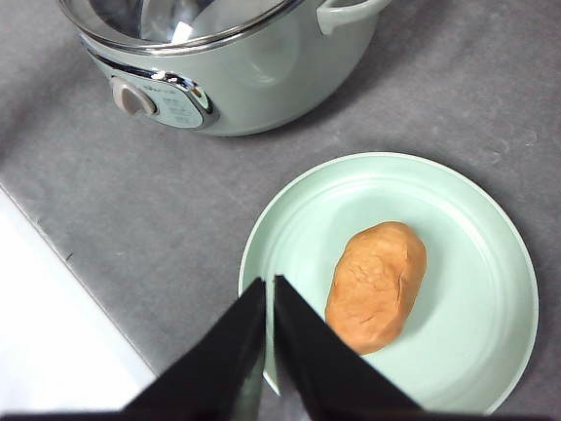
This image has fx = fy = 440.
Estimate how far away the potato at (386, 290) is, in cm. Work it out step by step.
Physical size ≈ 5.5 cm
Opposite edges: (335, 266), (414, 304)
Size in the image = sqrt((414 - 335)^2 + (304 - 266)^2) = 88 px
Depth = focal length * physical size / size in the image = 440 * 5.5 / 88 = 27.5 cm
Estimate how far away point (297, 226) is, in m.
0.350
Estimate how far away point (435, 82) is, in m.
0.374
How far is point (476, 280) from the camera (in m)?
0.310
